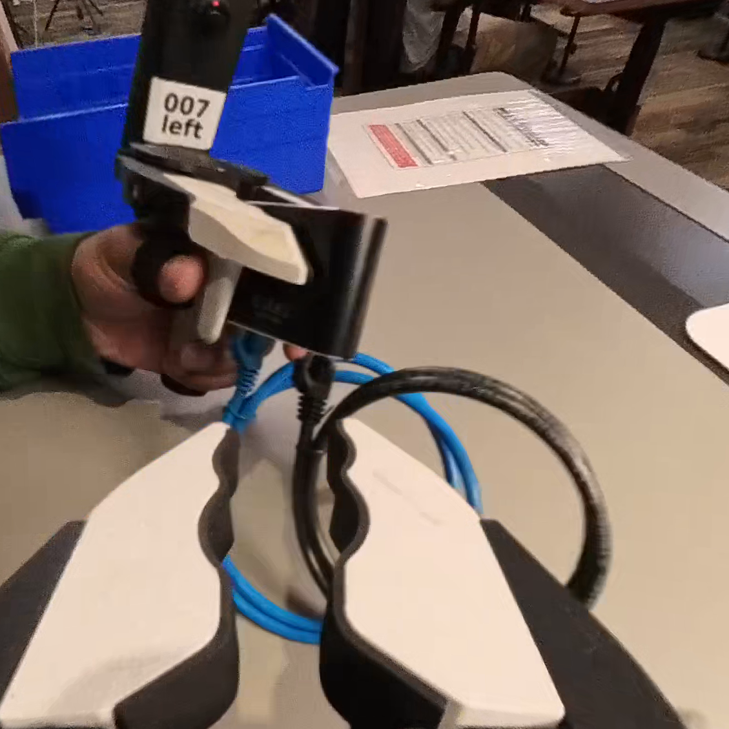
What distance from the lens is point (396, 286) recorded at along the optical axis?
44.7 centimetres

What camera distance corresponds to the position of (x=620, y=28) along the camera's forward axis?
4456mm

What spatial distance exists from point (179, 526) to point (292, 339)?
0.13m

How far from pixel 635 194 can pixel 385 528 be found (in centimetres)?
56.7

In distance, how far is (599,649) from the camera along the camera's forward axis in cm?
7.0

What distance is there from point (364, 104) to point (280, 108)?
0.29 m

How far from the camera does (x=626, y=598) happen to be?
0.830 ft

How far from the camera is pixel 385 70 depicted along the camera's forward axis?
2117mm

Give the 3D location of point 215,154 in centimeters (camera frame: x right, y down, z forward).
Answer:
(-13.9, -17.9, 49.4)

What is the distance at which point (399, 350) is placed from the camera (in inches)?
15.21

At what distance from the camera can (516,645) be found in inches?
2.71

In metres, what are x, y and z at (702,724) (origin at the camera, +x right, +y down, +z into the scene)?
(0.138, 0.151, 0.212)

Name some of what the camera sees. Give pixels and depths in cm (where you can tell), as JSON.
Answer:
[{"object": "blue bin", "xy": [273, 112], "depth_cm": 49.2}, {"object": "black cord", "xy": [542, 434]}, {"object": "switch", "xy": [307, 287], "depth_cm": 20.5}, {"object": "blue cord", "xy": [340, 380]}, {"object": "laminated sheet", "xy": [474, 139], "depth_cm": 66.5}]

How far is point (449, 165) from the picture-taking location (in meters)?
0.61
